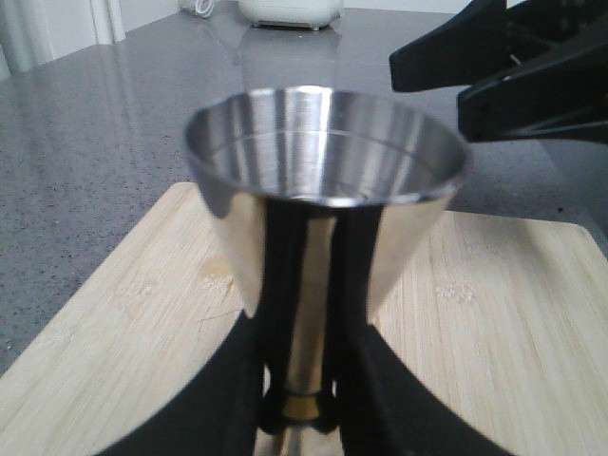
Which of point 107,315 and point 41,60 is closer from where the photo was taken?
point 107,315

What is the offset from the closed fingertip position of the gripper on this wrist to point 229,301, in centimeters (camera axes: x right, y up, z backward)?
(-3.6, -1.3, -11.4)

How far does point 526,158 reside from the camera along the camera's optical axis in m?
0.438

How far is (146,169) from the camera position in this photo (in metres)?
0.390

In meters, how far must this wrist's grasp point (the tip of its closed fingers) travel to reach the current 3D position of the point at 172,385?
0.097

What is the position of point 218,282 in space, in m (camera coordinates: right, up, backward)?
(-0.045, -0.038, -0.243)

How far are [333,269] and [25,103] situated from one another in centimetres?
55.7

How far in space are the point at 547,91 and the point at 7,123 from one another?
47.6cm

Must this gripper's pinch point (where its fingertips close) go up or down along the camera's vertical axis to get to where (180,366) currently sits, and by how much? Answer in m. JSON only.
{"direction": "down", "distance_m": 0.033}

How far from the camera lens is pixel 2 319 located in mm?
240

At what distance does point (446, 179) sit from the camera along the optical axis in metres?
0.079

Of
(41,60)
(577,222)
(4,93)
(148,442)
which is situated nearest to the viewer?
(148,442)

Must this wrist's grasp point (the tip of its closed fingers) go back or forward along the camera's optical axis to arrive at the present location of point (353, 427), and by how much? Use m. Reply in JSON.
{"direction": "back", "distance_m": 0.037}

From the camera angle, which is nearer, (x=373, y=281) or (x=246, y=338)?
(x=373, y=281)

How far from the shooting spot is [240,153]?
9.6 centimetres

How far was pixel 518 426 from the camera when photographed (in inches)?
7.00

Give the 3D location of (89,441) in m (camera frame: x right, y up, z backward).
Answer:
(-0.076, -0.082, -0.167)

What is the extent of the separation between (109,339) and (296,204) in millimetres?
180

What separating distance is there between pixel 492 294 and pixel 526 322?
21mm

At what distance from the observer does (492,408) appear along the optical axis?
0.184 metres

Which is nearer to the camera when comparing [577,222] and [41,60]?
[577,222]

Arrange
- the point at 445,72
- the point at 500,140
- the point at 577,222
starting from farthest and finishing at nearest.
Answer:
the point at 577,222
the point at 445,72
the point at 500,140

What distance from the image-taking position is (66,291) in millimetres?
260

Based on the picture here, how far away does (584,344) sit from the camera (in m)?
0.214

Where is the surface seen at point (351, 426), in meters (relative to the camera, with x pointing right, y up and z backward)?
(0.008, -0.038, -0.083)

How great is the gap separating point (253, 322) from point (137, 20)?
0.923 meters

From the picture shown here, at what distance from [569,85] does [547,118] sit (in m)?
0.015
